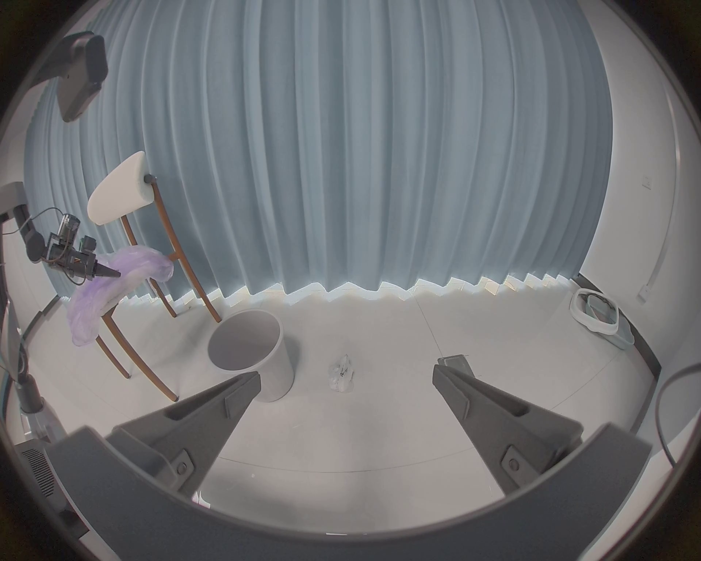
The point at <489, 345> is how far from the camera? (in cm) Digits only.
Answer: 63.4
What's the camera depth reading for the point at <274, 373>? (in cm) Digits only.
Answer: 45.4
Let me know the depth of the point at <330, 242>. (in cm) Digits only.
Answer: 80.4
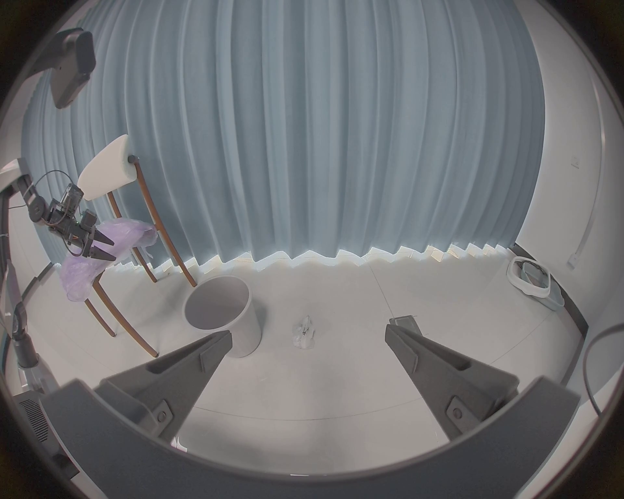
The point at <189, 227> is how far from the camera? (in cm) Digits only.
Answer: 79.0
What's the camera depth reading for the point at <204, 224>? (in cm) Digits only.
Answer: 84.9
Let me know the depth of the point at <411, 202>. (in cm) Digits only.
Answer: 76.5
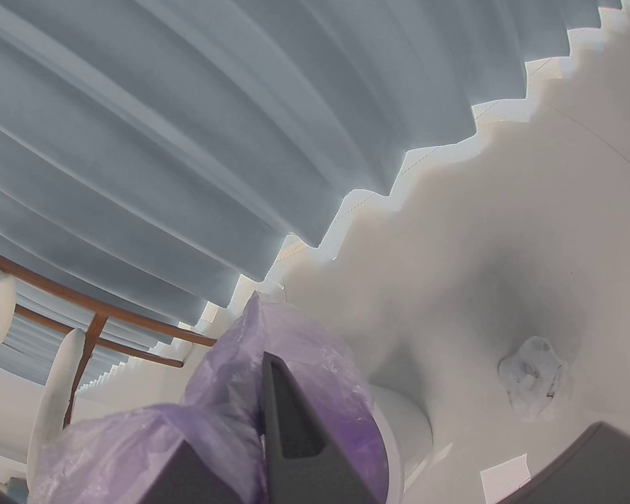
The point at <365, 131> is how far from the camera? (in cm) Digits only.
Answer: 44.6
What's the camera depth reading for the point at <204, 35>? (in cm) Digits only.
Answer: 29.6
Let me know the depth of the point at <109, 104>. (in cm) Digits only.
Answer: 32.4
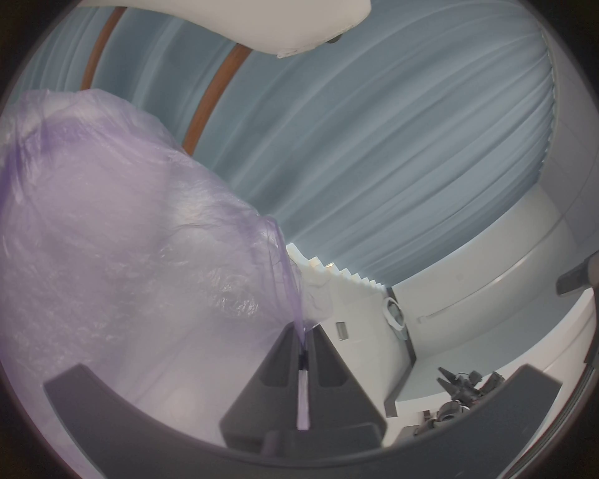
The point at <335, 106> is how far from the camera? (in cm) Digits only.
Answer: 42.3
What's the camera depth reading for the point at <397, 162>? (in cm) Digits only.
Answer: 55.1
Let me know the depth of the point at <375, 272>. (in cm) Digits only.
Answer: 143.4
